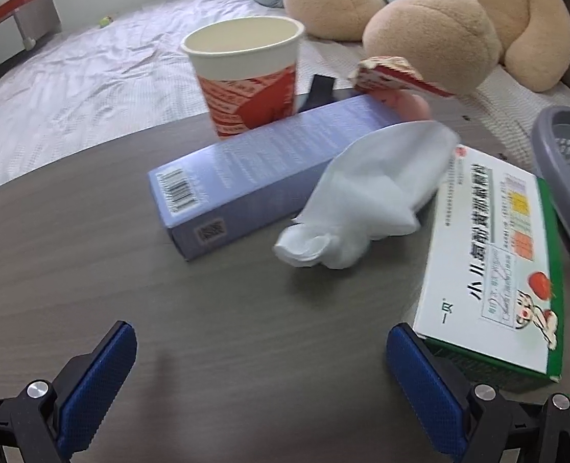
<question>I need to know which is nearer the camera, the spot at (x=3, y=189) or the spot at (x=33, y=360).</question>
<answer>the spot at (x=33, y=360)</answer>
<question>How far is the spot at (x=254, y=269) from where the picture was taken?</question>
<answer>154 mm</answer>
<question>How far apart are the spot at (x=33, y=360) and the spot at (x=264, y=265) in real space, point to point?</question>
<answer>142 mm</answer>
